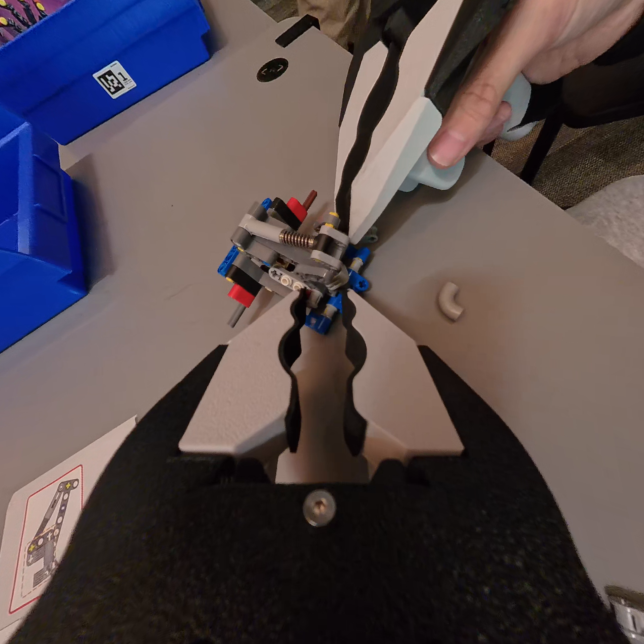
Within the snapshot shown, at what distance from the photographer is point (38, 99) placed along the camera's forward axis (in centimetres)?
35.9

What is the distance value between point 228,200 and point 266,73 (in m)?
0.16

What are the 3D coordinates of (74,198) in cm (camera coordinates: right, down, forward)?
(-27.1, -13.6, 29.7)

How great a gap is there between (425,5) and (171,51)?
0.41 meters

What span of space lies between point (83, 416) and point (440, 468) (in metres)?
0.24

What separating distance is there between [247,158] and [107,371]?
0.683 feet

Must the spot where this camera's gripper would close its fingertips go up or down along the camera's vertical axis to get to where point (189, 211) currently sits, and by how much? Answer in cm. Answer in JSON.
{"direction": "up", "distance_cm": 8.3}

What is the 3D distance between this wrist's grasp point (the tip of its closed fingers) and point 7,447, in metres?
0.26

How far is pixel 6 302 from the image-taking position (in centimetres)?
20.3

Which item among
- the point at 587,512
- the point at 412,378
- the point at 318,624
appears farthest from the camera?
the point at 587,512

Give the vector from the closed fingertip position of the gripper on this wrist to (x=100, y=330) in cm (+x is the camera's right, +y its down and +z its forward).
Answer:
(-17.7, 2.2, 6.3)

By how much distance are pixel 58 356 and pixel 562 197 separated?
1306 mm

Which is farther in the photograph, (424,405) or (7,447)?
(7,447)

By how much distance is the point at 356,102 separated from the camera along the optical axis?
14.6 centimetres

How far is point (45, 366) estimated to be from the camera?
0.22 meters

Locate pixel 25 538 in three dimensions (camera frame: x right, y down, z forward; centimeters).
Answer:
(-18.2, 13.2, 16.6)

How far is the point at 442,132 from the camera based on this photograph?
0.412 feet

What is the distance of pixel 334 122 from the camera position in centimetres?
22.6

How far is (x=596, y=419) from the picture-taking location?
0.12m

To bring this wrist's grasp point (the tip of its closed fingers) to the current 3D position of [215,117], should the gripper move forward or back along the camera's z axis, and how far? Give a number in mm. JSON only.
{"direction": "forward", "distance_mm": 123}

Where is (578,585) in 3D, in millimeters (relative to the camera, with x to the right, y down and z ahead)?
(42, 43, 44)

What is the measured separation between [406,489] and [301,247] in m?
0.11

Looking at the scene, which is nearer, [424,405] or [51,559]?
[424,405]

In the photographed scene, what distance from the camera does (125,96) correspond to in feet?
1.28

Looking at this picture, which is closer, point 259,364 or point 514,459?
point 514,459

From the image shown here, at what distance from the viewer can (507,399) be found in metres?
0.13

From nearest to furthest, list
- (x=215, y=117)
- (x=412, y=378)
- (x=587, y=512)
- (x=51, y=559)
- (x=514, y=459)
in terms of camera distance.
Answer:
(x=514, y=459) → (x=412, y=378) → (x=587, y=512) → (x=51, y=559) → (x=215, y=117)
